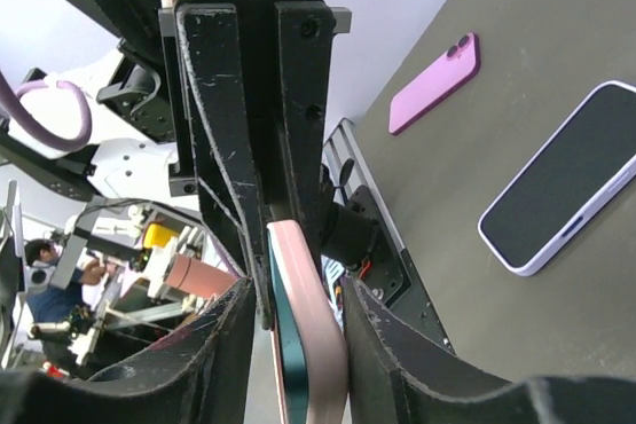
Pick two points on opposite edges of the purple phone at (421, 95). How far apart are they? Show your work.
True span ≈ 14.7 cm
Endpoints: (389, 124), (478, 47)
Span in the image = √((478 - 389)² + (124 - 47)²) = 118 px
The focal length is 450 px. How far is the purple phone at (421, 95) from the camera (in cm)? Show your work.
Depth = focal length × true span / span in the image = 450 × 14.7 / 118 = 56.1 cm
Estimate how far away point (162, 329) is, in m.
2.912
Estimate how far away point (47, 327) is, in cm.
266.4
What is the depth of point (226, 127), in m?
0.173
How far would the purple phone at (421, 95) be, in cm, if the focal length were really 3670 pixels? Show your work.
Depth = focal length × true span / span in the image = 3670 × 14.7 / 118 = 457.2 cm
